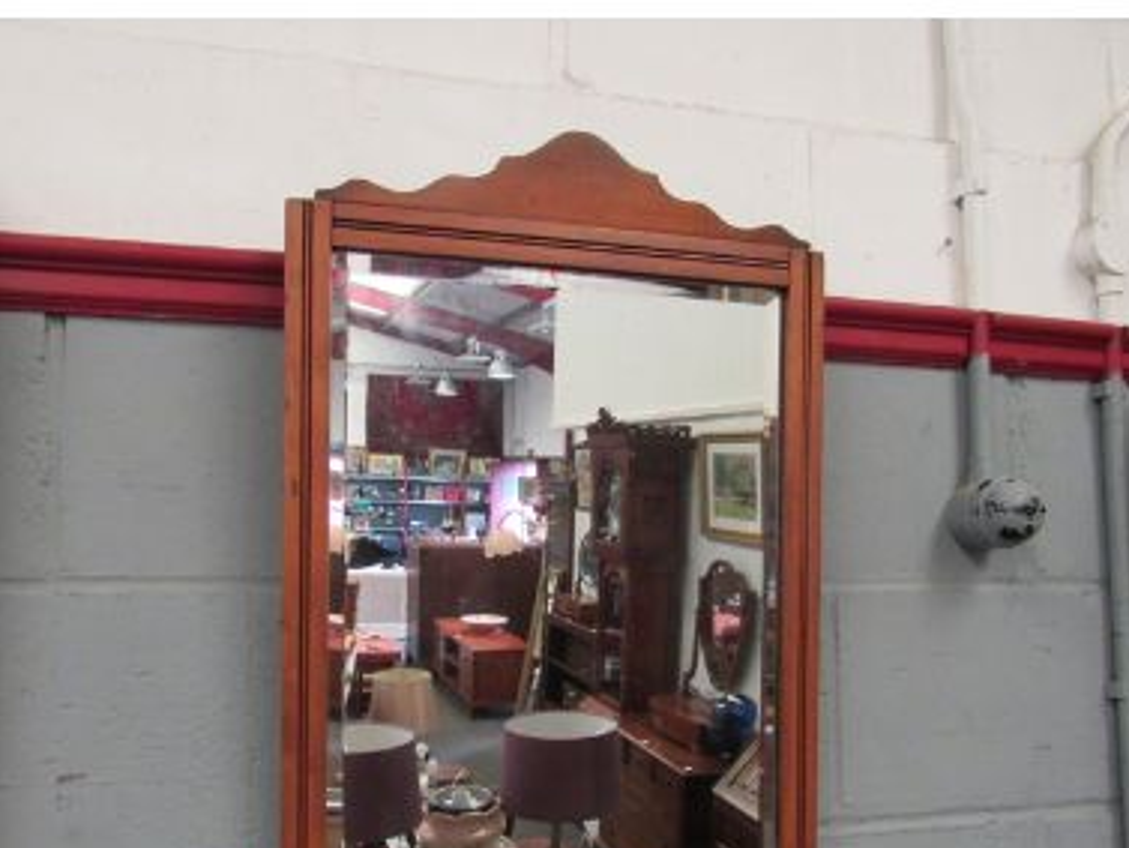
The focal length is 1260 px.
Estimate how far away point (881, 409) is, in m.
1.213
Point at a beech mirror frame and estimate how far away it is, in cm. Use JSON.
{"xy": [591, 241], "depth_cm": 110.0}
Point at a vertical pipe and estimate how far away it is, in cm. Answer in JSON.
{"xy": [1121, 561], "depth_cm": 125.0}
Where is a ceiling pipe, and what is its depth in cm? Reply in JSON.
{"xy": [983, 489], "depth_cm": 118.8}
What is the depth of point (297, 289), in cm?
103.6
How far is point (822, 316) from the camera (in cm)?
114.7
